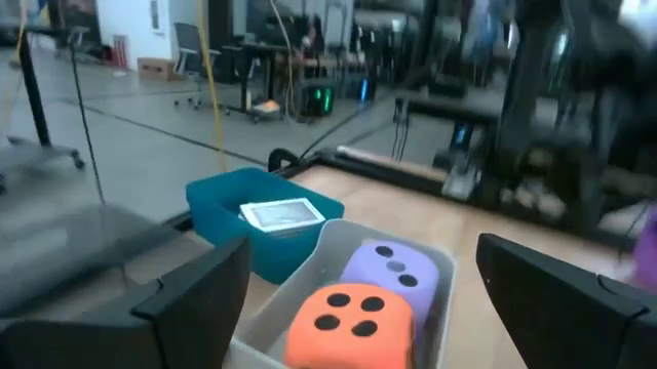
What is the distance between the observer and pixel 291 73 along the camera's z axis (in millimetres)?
4740

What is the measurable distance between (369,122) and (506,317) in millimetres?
4583

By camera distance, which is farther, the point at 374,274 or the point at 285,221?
the point at 285,221

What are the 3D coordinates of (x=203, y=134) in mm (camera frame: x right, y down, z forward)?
(-1406, -584, 3654)

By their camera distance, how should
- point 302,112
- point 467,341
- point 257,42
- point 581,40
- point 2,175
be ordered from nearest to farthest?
point 467,341
point 581,40
point 2,175
point 257,42
point 302,112

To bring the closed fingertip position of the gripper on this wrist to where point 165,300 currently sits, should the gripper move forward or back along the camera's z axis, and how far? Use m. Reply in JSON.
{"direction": "back", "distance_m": 0.045}

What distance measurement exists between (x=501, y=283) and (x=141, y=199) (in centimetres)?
253.2

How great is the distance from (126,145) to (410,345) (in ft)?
11.646

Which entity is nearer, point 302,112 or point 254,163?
point 254,163

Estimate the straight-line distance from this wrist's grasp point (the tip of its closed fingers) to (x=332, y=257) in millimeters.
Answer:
272

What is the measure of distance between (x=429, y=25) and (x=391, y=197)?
0.688 m

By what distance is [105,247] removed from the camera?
13.57 inches

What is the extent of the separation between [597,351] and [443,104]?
3.405 feet

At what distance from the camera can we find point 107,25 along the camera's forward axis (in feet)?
17.606

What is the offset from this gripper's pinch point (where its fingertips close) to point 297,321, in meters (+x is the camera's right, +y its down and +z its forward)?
(-0.034, 0.074, 0.122)

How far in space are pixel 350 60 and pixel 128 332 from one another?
5386 mm

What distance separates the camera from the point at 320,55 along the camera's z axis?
4.800 metres

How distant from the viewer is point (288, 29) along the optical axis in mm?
4381

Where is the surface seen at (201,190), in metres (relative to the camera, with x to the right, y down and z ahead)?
(-0.176, 0.003, 0.452)

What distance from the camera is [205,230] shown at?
427 millimetres

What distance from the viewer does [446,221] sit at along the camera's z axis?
579mm

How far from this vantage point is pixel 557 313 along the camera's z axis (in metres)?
0.073

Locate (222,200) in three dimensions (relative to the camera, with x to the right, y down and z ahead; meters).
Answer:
(-0.160, 0.019, 0.487)

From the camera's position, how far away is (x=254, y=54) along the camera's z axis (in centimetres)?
463.4

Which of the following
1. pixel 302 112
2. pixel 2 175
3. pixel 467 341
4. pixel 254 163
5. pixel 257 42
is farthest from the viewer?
pixel 302 112

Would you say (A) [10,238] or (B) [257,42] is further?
(B) [257,42]

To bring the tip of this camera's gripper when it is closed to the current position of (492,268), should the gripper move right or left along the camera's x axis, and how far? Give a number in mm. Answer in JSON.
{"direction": "right", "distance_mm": 37}
